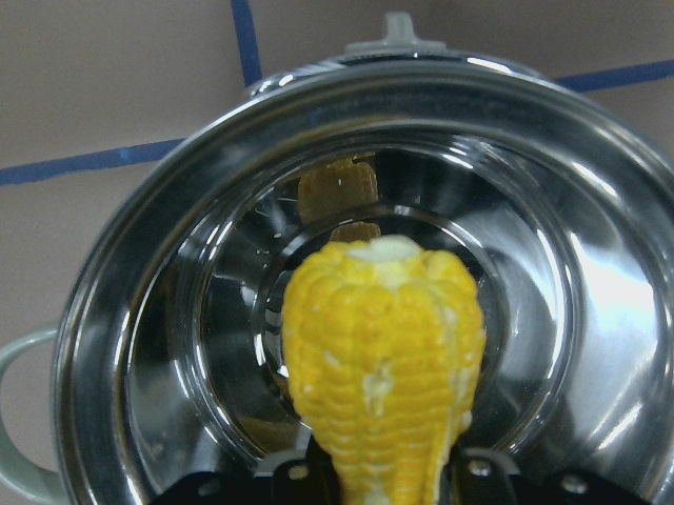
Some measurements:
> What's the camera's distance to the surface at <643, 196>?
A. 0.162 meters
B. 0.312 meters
A. 0.162 meters
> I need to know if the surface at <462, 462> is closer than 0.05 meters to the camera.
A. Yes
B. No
B. No
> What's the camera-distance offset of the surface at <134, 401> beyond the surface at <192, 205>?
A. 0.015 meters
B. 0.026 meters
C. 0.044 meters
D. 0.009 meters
B. 0.026 meters
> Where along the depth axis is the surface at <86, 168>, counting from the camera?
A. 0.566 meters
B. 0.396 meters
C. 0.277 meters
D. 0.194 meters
C. 0.277 meters
